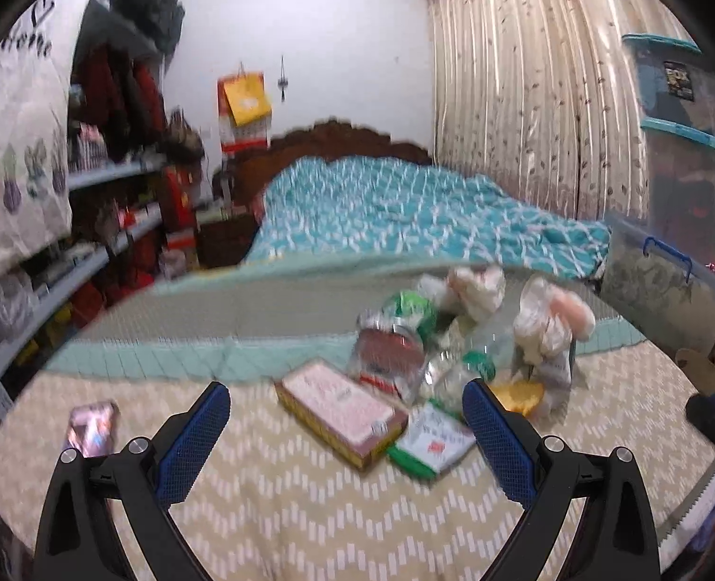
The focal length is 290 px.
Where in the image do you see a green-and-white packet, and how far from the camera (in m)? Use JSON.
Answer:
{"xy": [429, 445], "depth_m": 0.217}

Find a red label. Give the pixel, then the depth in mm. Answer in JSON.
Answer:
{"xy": [387, 362], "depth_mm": 297}

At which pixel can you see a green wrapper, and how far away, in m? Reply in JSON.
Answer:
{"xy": [411, 308], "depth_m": 0.360}

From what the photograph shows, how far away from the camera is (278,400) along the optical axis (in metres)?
0.28

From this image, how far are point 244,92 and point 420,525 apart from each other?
2.58m

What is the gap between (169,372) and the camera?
30.3 centimetres

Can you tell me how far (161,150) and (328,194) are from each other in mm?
1269

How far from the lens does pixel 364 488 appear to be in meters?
0.19

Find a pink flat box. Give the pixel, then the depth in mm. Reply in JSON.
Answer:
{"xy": [342, 412], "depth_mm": 238}

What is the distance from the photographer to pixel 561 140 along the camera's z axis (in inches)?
44.63

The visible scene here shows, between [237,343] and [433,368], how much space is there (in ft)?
0.86

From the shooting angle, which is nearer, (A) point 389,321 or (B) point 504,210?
(A) point 389,321

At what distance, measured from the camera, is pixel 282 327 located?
0.42m

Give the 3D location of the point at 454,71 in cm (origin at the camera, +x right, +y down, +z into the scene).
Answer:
(81.5, -183.7, 180.8)

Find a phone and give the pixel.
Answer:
(92, 426)

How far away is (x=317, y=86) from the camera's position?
196.1 cm

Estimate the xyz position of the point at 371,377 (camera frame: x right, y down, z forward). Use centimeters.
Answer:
(1.6, 9.3, 30.2)

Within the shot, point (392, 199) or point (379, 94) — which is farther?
point (379, 94)

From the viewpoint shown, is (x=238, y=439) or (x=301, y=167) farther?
(x=301, y=167)

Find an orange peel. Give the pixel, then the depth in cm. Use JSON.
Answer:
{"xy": [519, 397], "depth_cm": 24.1}

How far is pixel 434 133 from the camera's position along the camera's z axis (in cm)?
233.2

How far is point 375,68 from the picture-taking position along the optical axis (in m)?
1.99

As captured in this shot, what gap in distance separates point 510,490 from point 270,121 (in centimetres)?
251.7
